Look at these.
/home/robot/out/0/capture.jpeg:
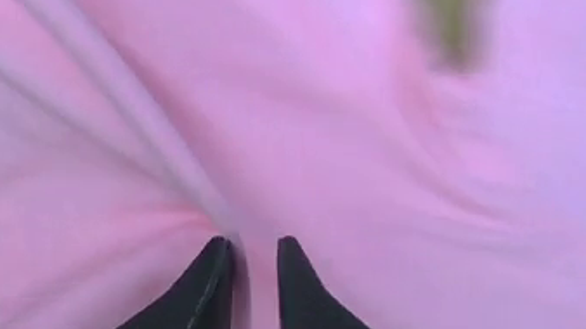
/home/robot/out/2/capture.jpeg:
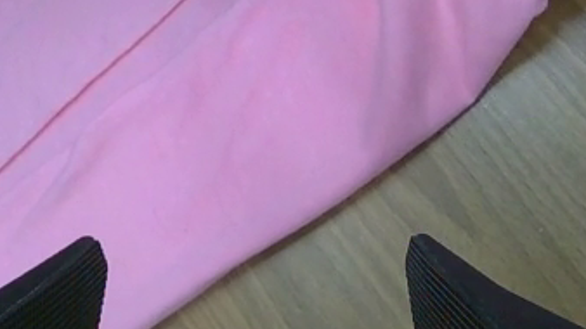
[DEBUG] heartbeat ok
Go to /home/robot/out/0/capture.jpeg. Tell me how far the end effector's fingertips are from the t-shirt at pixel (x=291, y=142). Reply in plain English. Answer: 8.8 cm in a straight line.
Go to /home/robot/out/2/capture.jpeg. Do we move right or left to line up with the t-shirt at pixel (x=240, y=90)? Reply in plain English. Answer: Should be left.
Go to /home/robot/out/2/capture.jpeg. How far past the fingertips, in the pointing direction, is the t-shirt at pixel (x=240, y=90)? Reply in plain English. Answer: 13.3 cm in the pointing direction.
